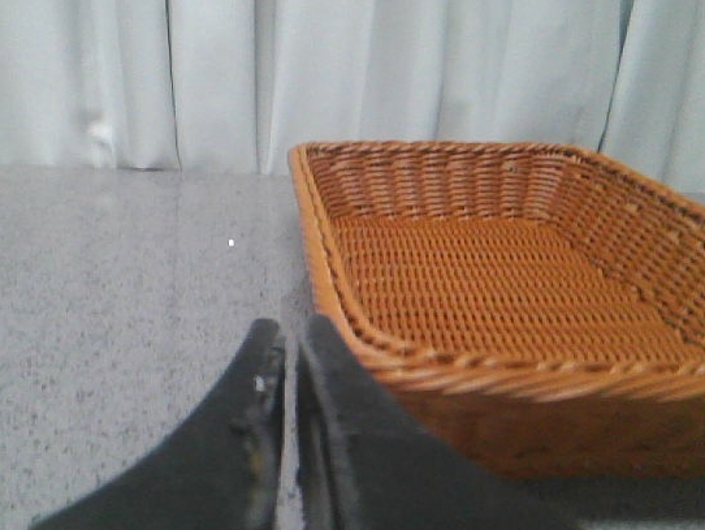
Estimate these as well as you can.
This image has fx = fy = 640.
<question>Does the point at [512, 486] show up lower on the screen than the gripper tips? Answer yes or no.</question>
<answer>Yes</answer>
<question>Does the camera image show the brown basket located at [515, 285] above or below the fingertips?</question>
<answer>Above</answer>
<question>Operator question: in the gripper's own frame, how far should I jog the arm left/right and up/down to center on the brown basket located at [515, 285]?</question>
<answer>144 millimeters right, then 111 millimeters down</answer>
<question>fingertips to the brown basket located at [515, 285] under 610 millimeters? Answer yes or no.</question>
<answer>Yes</answer>
